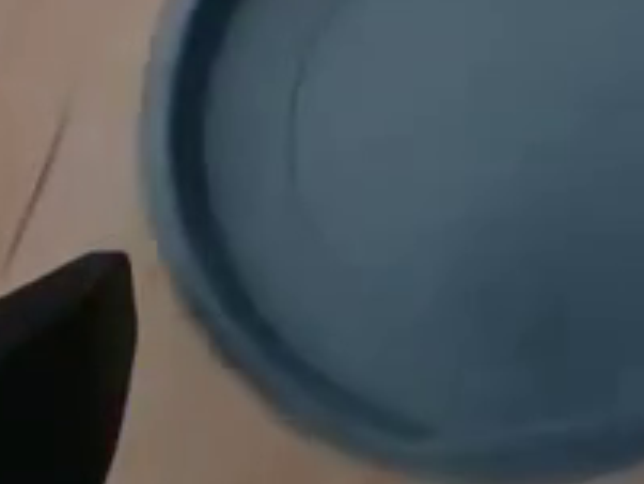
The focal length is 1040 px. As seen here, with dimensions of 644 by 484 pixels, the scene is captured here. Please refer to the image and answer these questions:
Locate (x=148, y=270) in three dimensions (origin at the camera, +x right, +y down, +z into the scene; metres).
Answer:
(-0.026, 0.004, 0.164)

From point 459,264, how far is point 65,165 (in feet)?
0.293

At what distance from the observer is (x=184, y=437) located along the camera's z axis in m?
0.164

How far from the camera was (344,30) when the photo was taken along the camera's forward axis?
10.0 cm

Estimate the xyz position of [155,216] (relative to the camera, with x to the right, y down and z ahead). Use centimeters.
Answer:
(-1.6, -0.3, 10.2)

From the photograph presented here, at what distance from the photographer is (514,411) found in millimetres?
96

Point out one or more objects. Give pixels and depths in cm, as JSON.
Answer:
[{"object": "small can", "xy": [491, 126], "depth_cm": 9.6}]

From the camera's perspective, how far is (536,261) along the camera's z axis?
0.312 feet

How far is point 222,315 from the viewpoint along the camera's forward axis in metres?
0.100

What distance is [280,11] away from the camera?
0.331 feet

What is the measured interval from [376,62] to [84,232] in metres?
0.081

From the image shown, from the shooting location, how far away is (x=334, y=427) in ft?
0.320

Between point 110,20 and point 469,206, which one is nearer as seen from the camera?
point 469,206

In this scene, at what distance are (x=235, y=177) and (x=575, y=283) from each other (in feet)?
0.112

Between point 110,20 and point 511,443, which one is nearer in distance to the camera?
point 511,443

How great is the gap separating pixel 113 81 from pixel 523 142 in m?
0.088

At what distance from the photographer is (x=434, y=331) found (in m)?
0.098
